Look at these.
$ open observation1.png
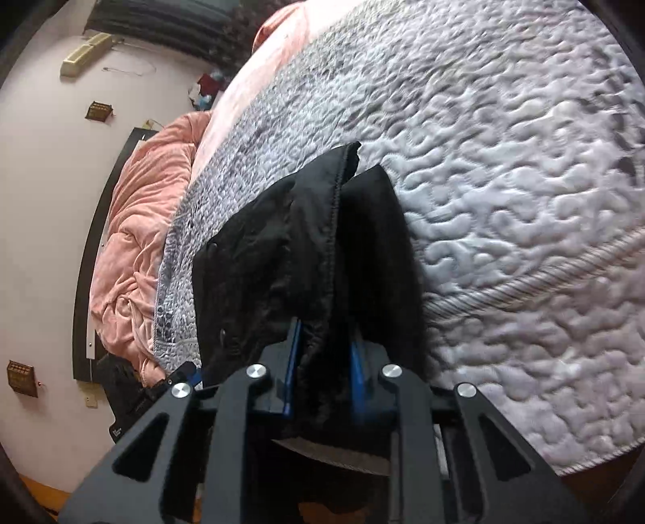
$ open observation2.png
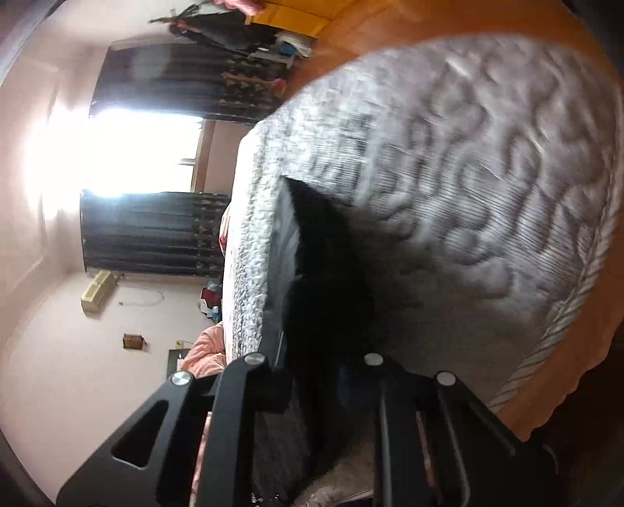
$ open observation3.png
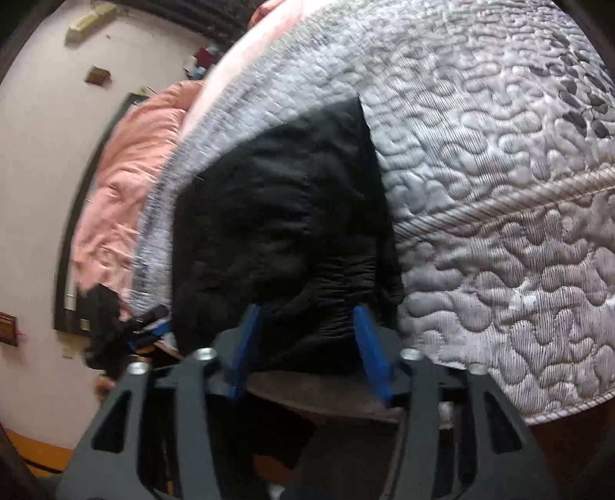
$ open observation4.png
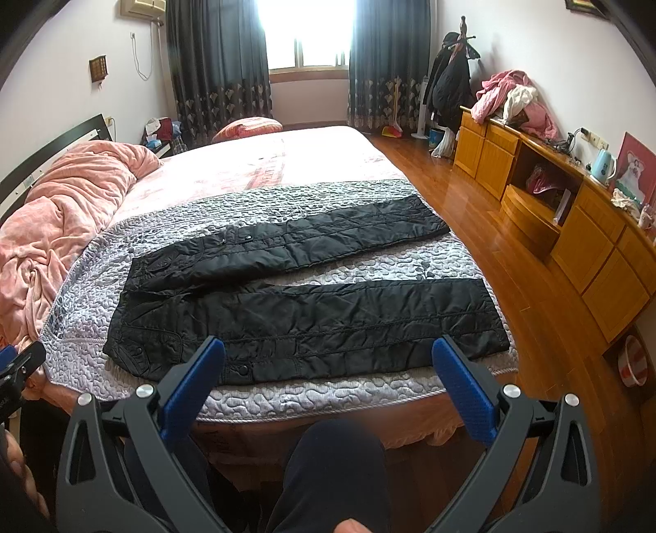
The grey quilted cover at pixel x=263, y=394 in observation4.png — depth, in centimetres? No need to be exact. Maybe 34 centimeters.
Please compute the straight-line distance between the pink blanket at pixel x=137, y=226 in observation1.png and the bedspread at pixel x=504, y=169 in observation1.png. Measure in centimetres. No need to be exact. Approximately 113 centimeters.
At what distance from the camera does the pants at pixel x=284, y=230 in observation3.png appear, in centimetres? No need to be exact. I'd estimate 16 centimeters.
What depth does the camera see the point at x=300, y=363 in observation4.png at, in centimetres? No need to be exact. I'd say 37 centimeters.
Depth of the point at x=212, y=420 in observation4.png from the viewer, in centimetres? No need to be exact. The depth is 32 centimeters.
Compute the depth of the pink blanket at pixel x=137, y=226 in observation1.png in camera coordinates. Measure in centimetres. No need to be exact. I'd say 81 centimeters.
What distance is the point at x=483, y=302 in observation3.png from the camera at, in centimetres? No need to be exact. Close to 12 centimeters.
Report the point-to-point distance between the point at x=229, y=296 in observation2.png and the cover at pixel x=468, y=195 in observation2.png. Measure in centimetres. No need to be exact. Roughly 116 centimeters.
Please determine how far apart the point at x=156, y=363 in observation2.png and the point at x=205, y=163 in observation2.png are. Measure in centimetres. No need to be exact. Straight line: 254 centimeters.
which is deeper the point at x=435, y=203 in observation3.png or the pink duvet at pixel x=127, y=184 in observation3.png The pink duvet at pixel x=127, y=184 in observation3.png, by depth.
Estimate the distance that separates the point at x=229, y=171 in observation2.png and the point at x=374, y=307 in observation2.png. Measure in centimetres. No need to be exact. 328 centimeters
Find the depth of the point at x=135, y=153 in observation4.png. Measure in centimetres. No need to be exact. That's 108 centimeters.
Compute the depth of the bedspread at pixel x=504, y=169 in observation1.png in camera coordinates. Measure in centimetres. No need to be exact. Approximately 13 centimeters.
